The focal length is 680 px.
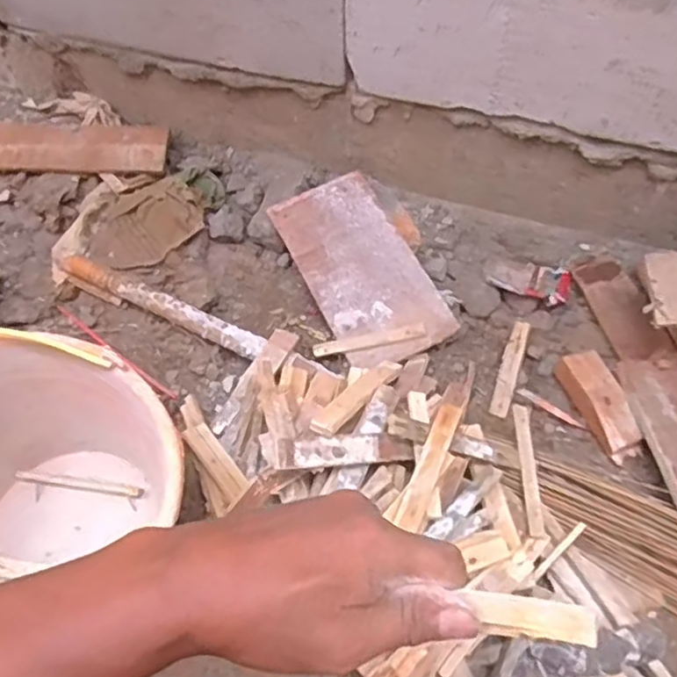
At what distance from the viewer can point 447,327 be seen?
993 mm

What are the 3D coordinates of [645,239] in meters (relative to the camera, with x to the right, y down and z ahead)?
(0.480, -0.155, 1.078)

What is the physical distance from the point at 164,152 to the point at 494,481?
0.77 metres

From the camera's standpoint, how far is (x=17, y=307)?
40.37 inches

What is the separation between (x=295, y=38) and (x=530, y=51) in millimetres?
343

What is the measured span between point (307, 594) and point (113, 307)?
2.808 feet

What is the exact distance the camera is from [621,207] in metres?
1.05

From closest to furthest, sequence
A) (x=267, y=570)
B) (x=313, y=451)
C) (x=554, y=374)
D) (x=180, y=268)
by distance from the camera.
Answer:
(x=267, y=570)
(x=313, y=451)
(x=554, y=374)
(x=180, y=268)

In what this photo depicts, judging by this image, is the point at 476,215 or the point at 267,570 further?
the point at 476,215

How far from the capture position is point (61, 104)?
49.17 inches

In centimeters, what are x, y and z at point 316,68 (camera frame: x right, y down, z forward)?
(-3.3, -40.8, 103.0)

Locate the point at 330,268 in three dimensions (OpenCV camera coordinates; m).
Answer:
(-0.012, -0.106, 1.029)

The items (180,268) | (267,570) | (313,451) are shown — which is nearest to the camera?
(267,570)

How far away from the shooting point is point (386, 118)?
106.0cm

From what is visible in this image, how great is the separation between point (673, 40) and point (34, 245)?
955 millimetres

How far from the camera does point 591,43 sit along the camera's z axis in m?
0.86

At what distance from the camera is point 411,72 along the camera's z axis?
96.6 cm

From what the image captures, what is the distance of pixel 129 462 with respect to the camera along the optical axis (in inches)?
35.54

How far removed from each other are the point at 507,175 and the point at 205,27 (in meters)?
0.54

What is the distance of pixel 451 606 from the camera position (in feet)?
0.91

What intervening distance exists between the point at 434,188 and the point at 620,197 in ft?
0.97

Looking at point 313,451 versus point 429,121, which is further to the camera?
point 429,121

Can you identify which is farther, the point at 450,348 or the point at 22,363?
the point at 450,348
